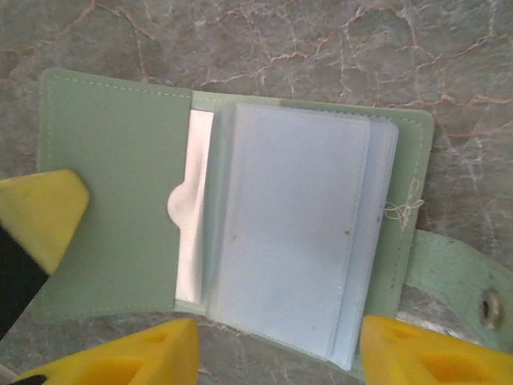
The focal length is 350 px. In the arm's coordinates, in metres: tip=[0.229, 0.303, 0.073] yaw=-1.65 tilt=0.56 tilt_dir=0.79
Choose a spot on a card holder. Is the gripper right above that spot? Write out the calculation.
Card holder: at (291, 230)
Going straight down, the gripper lands at: (332, 277)
Gap right in the image ≈ -0.016 m
Gap up in the image ≈ 0.018 m
Image right, in the arm's axes = (cos(yaw), sin(yaw)) = (cos(-1.65), sin(-1.65)) = (-0.079, -0.997)
Image up, in the arm's axes = (-sin(yaw), cos(yaw)) = (0.997, -0.079)
Move = gap right × image right + gap up × image up = -0.016 × (-0.079, -0.997) + 0.018 × (0.997, -0.079) = (0.019, 0.015) m
Target = tip + move = (0.229, 0.303) + (0.019, 0.015) = (0.248, 0.318) m
Distance to move = √(0.019² + 0.015²) = 0.024 m
Lined up (within 0.02 m)? 0.024 ≥ 0.02, so no
